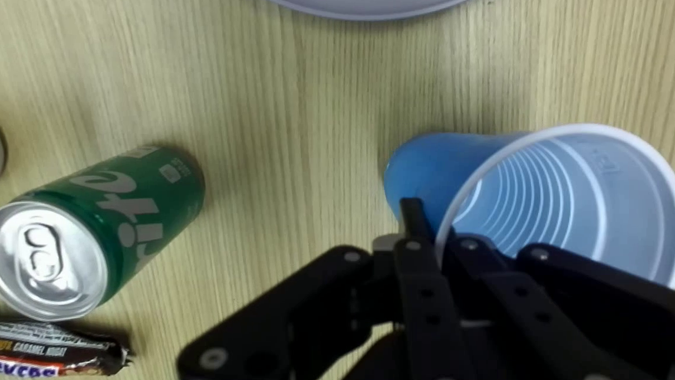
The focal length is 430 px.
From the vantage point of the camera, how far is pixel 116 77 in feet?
0.842

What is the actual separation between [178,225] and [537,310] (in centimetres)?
19.2

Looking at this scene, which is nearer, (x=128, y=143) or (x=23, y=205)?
(x=23, y=205)

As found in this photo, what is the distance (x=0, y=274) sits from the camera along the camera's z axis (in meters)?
0.176

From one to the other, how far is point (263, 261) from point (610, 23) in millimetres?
242

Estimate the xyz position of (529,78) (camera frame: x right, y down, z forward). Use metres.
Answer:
(0.105, -0.061, 0.236)

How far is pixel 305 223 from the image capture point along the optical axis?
275mm

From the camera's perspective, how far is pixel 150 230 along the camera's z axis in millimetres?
200

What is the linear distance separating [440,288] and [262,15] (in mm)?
194

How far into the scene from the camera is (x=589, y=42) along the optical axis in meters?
0.227

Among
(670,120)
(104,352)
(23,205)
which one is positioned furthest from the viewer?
(104,352)

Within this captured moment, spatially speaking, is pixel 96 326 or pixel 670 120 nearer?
pixel 670 120

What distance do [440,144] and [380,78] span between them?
6.8 centimetres

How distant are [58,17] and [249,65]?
114mm

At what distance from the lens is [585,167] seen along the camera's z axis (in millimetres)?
173

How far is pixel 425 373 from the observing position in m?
0.072

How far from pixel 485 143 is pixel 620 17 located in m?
0.139

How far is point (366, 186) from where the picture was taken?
26.3 cm

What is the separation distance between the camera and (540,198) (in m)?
0.203

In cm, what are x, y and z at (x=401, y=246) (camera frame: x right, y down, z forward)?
(1.9, 1.7, 12.8)

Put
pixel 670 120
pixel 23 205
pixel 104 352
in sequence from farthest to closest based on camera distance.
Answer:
pixel 104 352, pixel 670 120, pixel 23 205

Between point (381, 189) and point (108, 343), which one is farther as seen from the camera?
point (108, 343)

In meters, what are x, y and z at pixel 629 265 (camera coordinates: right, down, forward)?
(0.111, 0.029, 0.164)
